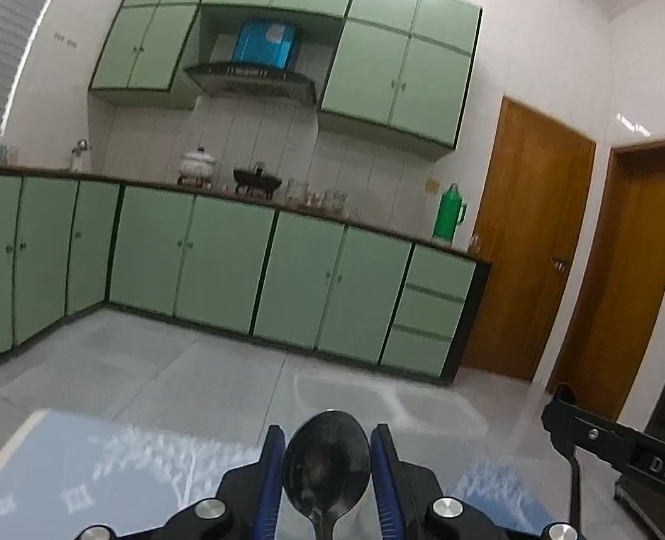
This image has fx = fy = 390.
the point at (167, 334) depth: 193.4 centimetres.
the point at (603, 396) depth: 200.2 centimetres.
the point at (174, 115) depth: 244.9 centimetres.
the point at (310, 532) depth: 25.1 centimetres.
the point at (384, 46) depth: 197.6 centimetres.
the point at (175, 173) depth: 249.8 centimetres.
